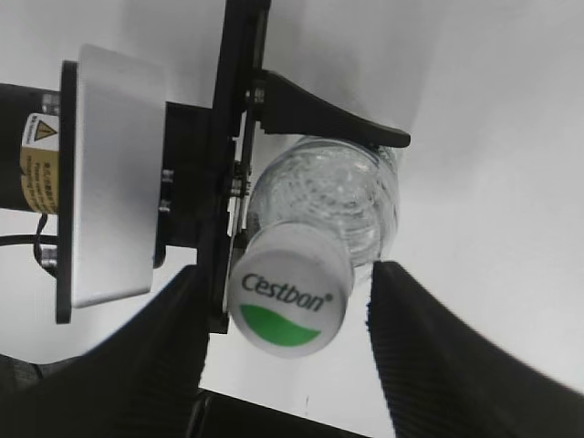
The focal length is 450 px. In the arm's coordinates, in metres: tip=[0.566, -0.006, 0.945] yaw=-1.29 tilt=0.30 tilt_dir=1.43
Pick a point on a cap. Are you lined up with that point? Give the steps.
Cap: at (289, 298)
Where the gripper would land: (290, 296)
Offset right in the image ≈ 0.002 m
Offset up in the image ≈ 0.005 m
Image right, in the arm's axes = (cos(yaw), sin(yaw)) = (cos(-1.29), sin(-1.29)) = (0.277, -0.961)
Image up, in the arm's axes = (-sin(yaw), cos(yaw)) = (0.961, 0.277)
Move = offset right · image right + offset up · image up = 0.002 · (0.277, -0.961) + 0.005 · (0.961, 0.277) = (0.005, -0.001) m
Goal = tip + move = (0.566, -0.006) + (0.005, -0.001) = (0.571, -0.007) m
Length of the move = √(0.005² + (-0.001)²) = 0.005 m
Lined up (within 0.02 m)? 0.005 < 0.02, so yes
